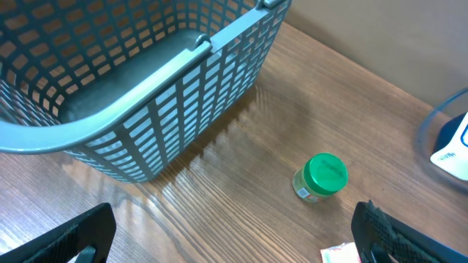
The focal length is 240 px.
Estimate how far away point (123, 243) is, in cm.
37.1
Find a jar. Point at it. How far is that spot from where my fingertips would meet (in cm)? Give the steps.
Where the fingertips would meet: pixel (232, 215), depth ~ 9.5 cm
Jar: pixel (320, 178), depth ~ 37.4 cm
Ahead = object depth - fingertip depth = 37.4 - 9.5 = 27.9 cm
Right of the fingertips ~ 13.7 cm
Down from the fingertips ~ 4.0 cm
Straight-line distance = sqrt(ahead**2 + right**2 + down**2) = sqrt(27.9**2 + 13.7**2 + 4.0**2) = 31.3 cm
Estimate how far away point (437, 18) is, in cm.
48.3
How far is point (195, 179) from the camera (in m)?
0.435
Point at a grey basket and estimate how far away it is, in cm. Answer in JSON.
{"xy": [127, 70], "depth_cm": 50.8}
